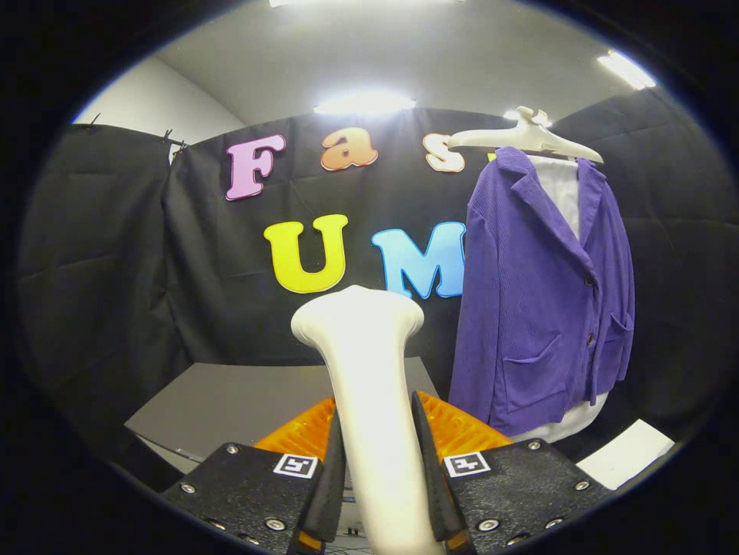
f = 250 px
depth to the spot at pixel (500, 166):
33.5 cm.
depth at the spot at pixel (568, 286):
33.4 cm.
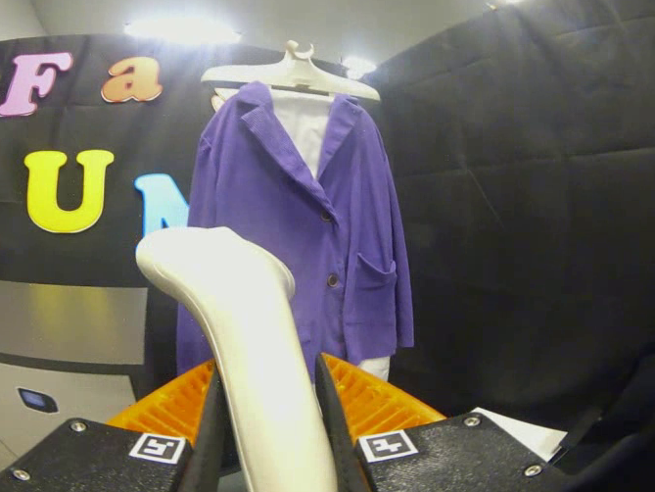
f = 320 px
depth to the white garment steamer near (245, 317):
13.0 cm.
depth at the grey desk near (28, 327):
26.2 cm.
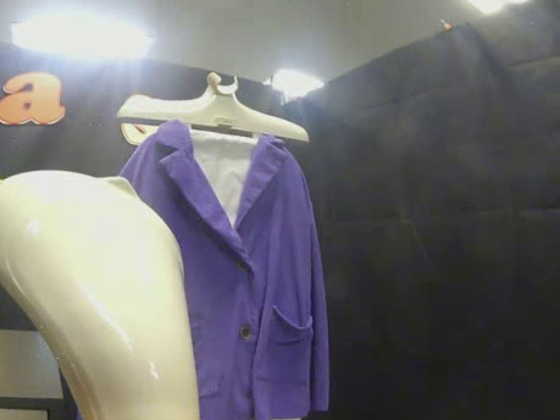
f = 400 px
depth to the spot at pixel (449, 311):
89.2 cm.
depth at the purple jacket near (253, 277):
65.8 cm.
